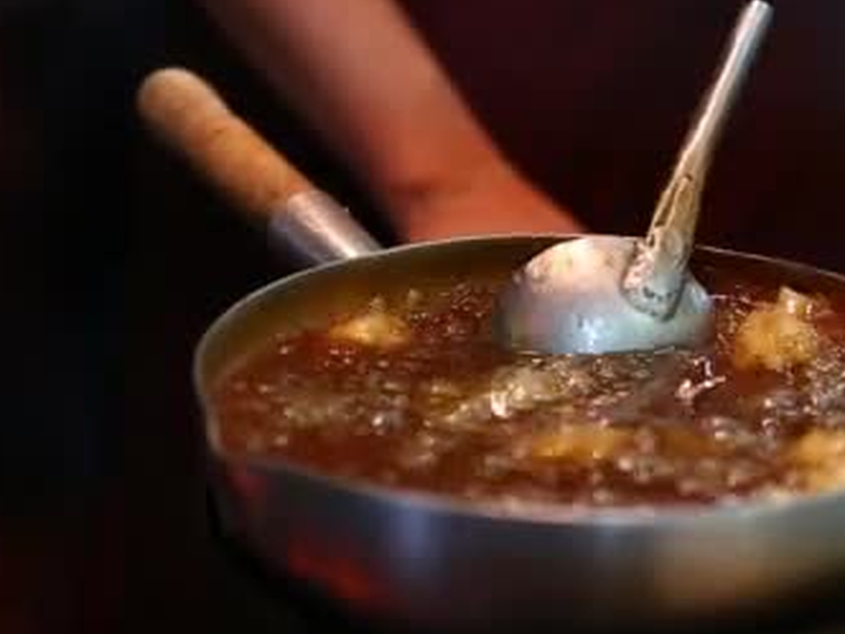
The stainless steel pan rim seen at (566, 510) and the spot at pixel (553, 345) are 0.6 feet apart.
The range from the camera to the ladle handle seen at (708, 123) is 4.2 feet.
The spot at pixel (553, 345) sits 3.9 feet from the camera.
Comparing the metal ladle with the spot at pixel (551, 569), the object at greater depth is the metal ladle.
Straight-line distance, the ladle handle seen at (708, 123) to the metal ladle seen at (650, 266): 0.3 feet.
Measured from the camera, the stainless steel pan rim seen at (566, 510) is 3.4 feet away.
